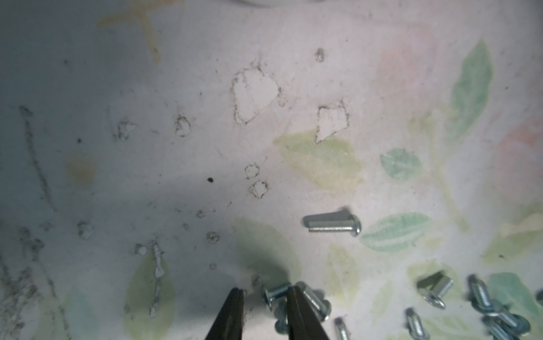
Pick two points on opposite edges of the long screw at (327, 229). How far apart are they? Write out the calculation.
Actual span ≈ 2.4 cm
Endpoints: (309, 231), (361, 226)
Span in the image = √((361 − 309)² + (231 − 226)²) = 52 px
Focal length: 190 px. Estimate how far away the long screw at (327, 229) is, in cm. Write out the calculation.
Distance from the camera = focal length × actual span ÷ span in the image = 190 × 2.4 ÷ 52 = 8.8 cm
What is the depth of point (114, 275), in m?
0.09
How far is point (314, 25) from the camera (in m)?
0.07
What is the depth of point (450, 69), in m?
0.08
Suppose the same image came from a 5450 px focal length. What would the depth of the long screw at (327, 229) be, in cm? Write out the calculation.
Distance from the camera = focal length × actual span ÷ span in the image = 5450 × 2.4 ÷ 52 = 251.5 cm
